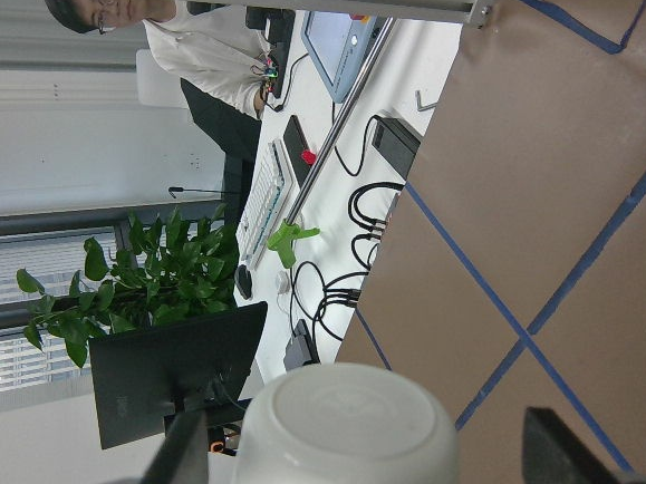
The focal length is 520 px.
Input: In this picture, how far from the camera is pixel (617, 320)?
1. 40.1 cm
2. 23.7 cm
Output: 1
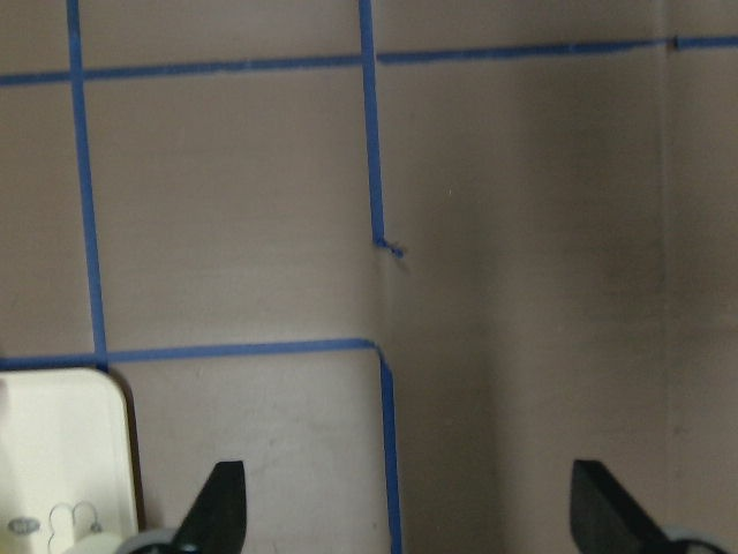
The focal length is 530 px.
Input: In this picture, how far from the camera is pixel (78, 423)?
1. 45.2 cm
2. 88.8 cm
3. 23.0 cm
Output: 1
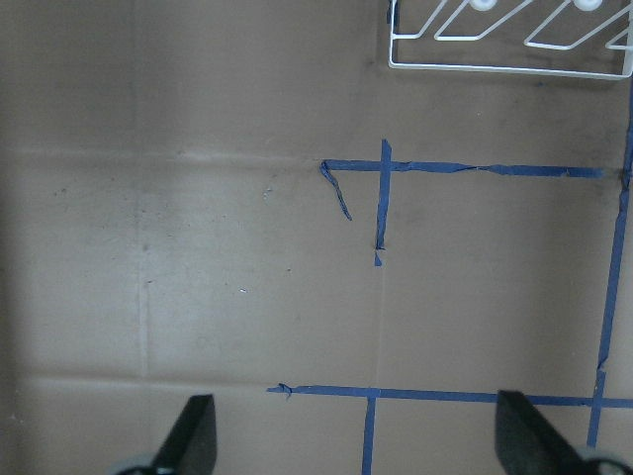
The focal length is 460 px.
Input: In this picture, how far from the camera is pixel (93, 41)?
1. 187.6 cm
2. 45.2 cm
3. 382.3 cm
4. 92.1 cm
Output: 2
